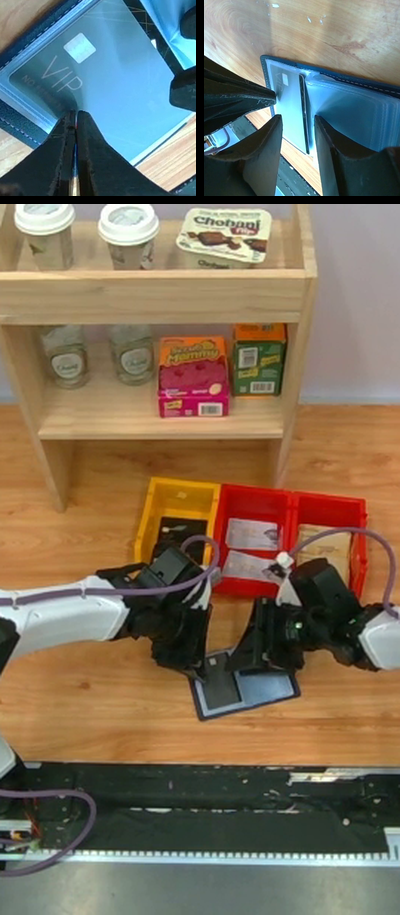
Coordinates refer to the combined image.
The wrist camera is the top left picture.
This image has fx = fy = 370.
Along the camera's viewing axis, the spot at (63, 48) is 133 mm out.
Along the camera's viewing axis, the card @ (109, 76) is 150 mm out.
Along the camera's viewing axis, the spot at (81, 116) is 137 mm out.
Along the camera's viewing axis, the spot at (109, 185) is 79 mm out.
